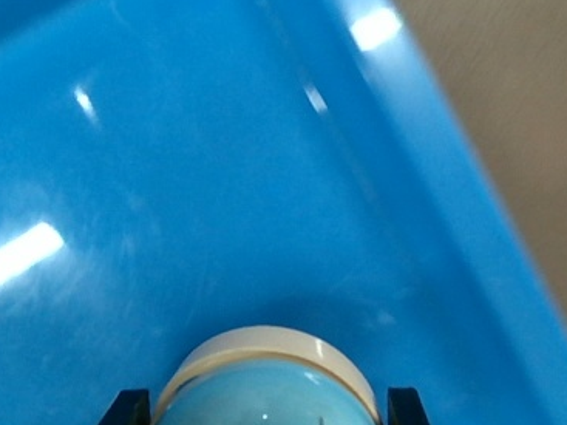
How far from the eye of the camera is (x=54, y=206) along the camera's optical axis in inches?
6.99

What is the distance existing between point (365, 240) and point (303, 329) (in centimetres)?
3.2

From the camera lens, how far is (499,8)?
0.17 m

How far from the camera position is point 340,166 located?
17.5 cm

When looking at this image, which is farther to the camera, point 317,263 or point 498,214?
point 317,263

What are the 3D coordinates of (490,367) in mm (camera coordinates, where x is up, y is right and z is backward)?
(-44, 59, -170)

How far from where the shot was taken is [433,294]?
0.18m

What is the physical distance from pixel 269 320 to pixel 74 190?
0.225ft

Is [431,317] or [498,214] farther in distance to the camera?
[431,317]

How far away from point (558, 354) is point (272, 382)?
0.239 ft

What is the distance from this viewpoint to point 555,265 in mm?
177

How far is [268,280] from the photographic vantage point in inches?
6.98

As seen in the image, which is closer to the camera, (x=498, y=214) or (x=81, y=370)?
(x=498, y=214)

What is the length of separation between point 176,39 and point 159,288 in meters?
0.07

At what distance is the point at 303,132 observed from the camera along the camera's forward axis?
17.4 cm

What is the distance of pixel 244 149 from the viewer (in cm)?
17.5

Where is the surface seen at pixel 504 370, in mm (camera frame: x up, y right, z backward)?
(-43, 60, -162)

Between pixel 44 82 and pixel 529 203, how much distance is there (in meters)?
0.15

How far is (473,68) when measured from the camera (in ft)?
0.57

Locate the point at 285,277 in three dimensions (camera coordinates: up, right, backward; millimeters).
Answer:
(-19, 1, -177)

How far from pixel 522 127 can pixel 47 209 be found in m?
0.14
